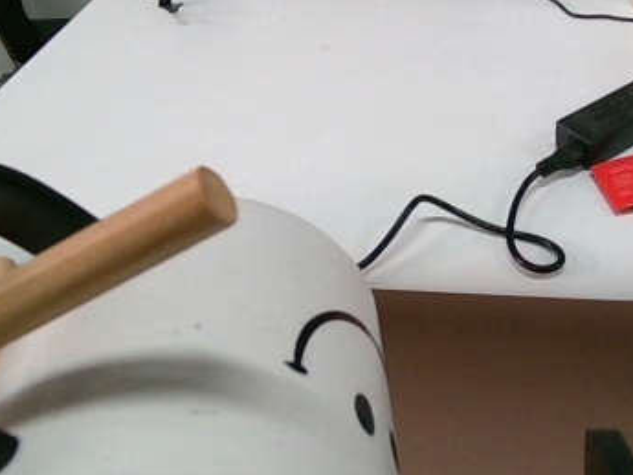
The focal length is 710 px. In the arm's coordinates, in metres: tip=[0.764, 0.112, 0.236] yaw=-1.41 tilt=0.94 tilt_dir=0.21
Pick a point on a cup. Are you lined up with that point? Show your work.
Cup: pixel (178, 375)
Where the gripper would land if lowered vertically: (380, 449)
Error right in the picture ≈ -0.026 m
Error up in the picture ≈ -0.015 m (as if seen from straight overhead; perspective puts the point's pixel above the landing spot)
Picture right, in the arm's axes = (cos(yaw), sin(yaw)) = (cos(-1.41), sin(-1.41)) = (0.160, -0.987)
Picture up, in the arm's axes = (-sin(yaw), cos(yaw)) = (0.987, 0.160)
Move = error right × picture right + error up × picture up = -0.026 × (0.160, -0.987) + (-0.015) × (0.987, 0.160) = (-0.019, 0.023) m
Goal = tip + move = (0.764, 0.112) + (-0.019, 0.023) = (0.745, 0.135) m
Length of the move = √((-0.019)² + 0.023²) = 0.030 m
Lined up (within 0.02 m)? 0.030 ≥ 0.02, so no
